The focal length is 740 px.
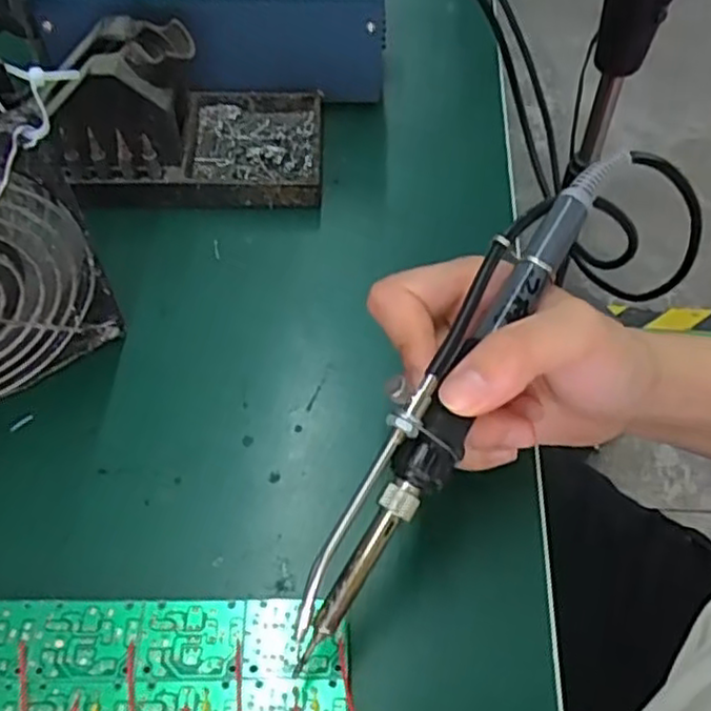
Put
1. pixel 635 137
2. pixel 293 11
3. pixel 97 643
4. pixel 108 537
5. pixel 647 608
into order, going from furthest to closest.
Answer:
1. pixel 635 137
2. pixel 647 608
3. pixel 293 11
4. pixel 108 537
5. pixel 97 643

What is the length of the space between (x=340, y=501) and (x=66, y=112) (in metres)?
0.220

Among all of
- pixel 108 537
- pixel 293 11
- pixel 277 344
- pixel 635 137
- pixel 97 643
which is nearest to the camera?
pixel 97 643

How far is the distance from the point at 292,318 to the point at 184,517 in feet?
0.348

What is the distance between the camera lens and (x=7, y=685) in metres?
0.238

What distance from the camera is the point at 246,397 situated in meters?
0.319

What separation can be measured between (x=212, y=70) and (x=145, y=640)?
292 millimetres

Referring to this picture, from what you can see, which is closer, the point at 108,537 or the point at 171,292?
the point at 108,537

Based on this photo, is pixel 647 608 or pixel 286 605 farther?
pixel 647 608

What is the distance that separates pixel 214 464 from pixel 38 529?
2.75 inches

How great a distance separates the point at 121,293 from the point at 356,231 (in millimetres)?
121

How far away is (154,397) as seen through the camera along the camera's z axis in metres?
0.317

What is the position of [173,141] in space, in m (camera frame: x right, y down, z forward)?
(-0.090, -0.106, 0.364)

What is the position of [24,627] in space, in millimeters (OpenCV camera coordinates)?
(-111, 91, 248)

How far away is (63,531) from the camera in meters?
0.282

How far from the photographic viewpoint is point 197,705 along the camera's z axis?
237 mm

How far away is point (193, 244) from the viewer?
367 mm

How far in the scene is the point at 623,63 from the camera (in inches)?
30.00

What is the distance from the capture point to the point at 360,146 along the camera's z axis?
416 millimetres

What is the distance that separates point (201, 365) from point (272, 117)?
0.165 m

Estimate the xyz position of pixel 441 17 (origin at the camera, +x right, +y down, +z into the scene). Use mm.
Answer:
(58, -229, 499)

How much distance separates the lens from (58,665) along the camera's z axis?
0.242m

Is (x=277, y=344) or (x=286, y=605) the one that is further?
(x=277, y=344)
